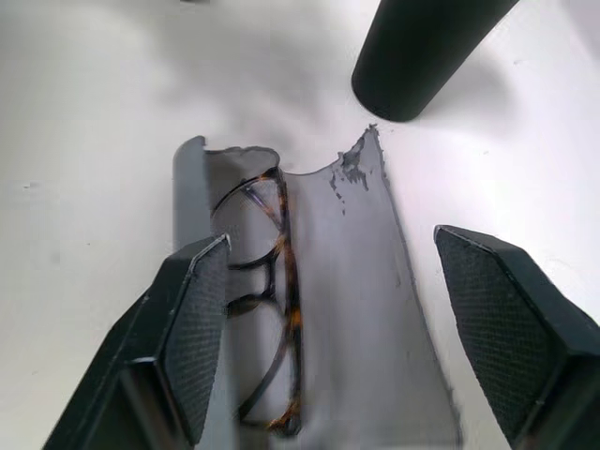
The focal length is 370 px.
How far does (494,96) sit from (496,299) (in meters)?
0.281

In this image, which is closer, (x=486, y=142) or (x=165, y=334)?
(x=165, y=334)

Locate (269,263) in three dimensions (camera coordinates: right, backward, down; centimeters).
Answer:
(-1.3, -18.2, 2.0)

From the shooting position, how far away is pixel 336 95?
25.2 centimetres

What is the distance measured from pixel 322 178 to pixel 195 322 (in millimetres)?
154

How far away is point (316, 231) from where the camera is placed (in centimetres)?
19.6

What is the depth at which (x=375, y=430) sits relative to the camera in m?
0.156

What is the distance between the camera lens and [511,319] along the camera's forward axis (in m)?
0.068

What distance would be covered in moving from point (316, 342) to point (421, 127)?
0.171m

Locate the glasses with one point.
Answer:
(268,282)

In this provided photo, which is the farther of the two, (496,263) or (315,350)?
(315,350)

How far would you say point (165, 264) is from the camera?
0.077m

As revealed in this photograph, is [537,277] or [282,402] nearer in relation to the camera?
[537,277]

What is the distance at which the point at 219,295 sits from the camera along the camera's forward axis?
0.298 ft

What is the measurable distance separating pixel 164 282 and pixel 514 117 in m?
0.312

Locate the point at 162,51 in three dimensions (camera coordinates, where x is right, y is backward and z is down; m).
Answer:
(-0.083, -0.229, -0.108)

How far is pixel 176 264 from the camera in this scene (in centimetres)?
7.6

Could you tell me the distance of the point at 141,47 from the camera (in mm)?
226
